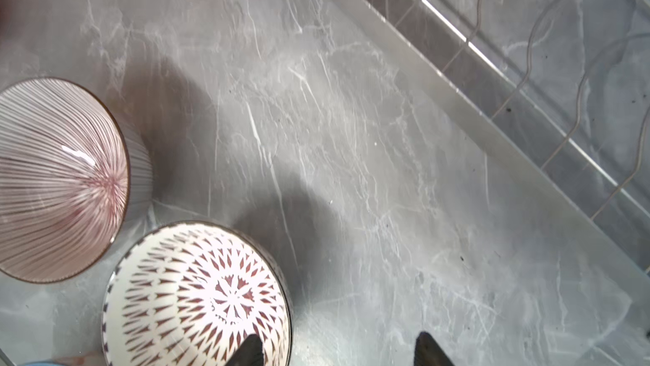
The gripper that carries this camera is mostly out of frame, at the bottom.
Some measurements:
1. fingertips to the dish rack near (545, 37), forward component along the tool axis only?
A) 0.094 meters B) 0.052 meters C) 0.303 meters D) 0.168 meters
D
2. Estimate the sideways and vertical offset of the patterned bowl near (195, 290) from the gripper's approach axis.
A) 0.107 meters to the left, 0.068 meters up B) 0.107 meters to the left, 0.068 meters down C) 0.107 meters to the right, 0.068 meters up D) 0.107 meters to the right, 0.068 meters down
B
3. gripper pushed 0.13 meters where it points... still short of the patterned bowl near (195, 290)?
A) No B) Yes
A
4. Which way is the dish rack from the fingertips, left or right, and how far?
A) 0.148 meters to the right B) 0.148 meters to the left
A
